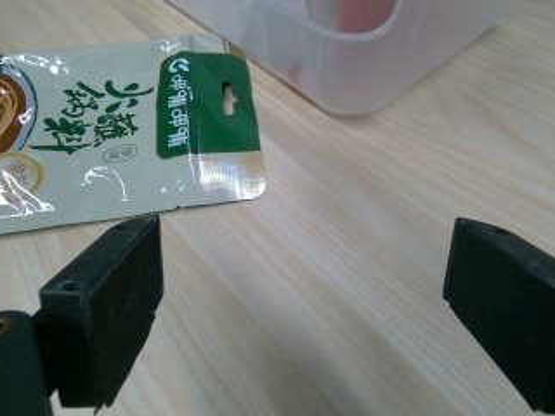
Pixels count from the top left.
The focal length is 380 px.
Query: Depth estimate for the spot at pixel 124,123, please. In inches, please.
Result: about 7.5 inches
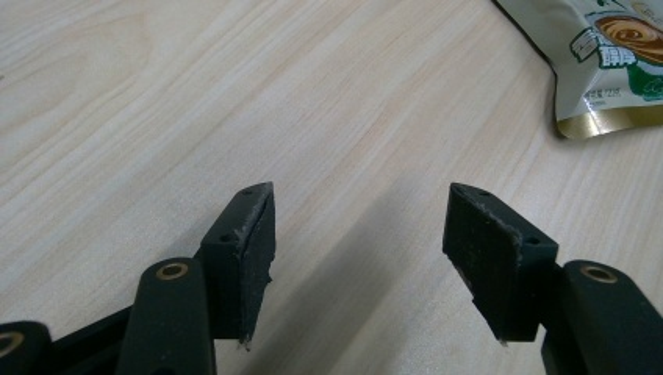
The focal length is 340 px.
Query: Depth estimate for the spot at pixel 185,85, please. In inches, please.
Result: about 5.5 inches
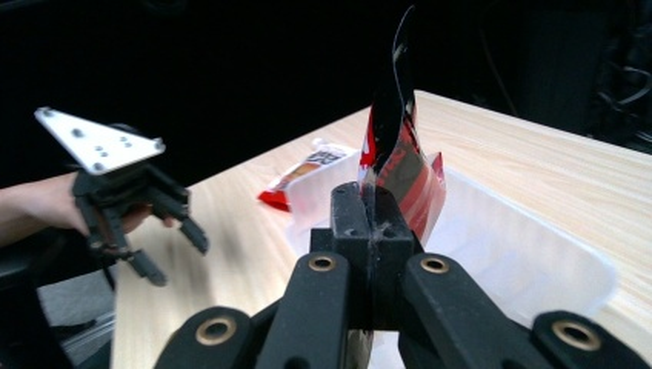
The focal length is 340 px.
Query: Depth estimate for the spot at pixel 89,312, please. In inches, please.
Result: about 48.3 inches
